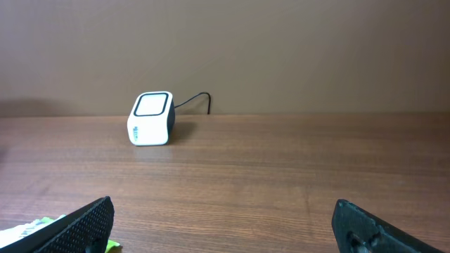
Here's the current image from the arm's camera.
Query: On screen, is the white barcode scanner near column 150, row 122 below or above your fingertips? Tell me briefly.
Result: In the picture, the white barcode scanner near column 150, row 122 is above the fingertips.
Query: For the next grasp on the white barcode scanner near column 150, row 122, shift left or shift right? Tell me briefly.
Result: Should be left.
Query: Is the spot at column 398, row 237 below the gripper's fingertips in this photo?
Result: Yes.
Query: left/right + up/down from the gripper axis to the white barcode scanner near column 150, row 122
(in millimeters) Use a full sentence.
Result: It's 156 mm to the left and 124 mm down in the gripper's frame.
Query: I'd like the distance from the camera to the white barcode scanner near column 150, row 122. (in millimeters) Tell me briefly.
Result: Approximately 484 mm.
